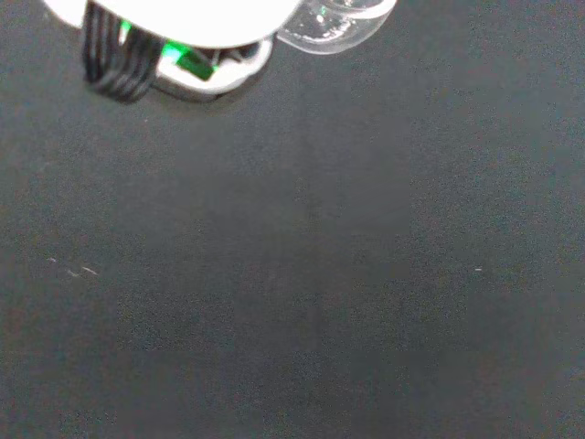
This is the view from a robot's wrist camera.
Can you tell me which is farther away, pixel <370, 418> or pixel <564, 45>?
pixel <564, 45>
Can you tell me which is farther away, pixel <522, 250> or pixel <438, 390>?
pixel <522, 250>
what is distance of pixel <235, 285> to the camera
I need it in millimetres. No need to be exact.
242 mm
Need depth of pixel <240, 125> from the camera. I need it in millimetres. No need to be exact.
271 mm
Camera distance of pixel <328, 222> (millimetres)? No need to be exact.
265 mm
In three-dimensional space, how far apart are pixel <370, 418> and pixel <564, 45> (millimetres)? No need to be exact.
263 mm
